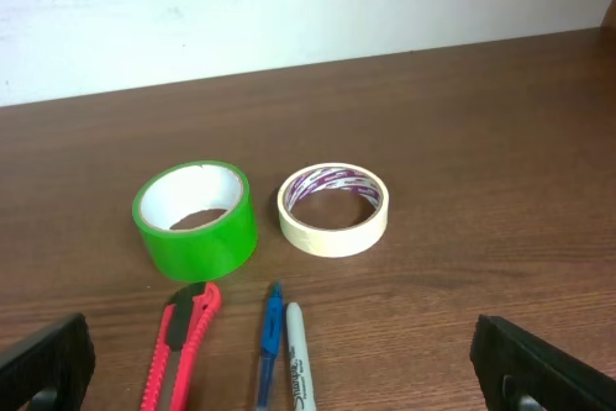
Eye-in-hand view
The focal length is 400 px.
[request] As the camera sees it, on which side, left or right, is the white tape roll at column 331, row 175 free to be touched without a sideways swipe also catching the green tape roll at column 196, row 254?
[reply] right
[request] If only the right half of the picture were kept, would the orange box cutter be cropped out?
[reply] yes
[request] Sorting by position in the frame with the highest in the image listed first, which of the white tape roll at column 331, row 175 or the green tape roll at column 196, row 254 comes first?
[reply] the white tape roll
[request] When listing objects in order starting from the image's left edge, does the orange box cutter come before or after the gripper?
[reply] before
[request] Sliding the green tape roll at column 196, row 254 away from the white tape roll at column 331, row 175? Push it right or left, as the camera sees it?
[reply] left
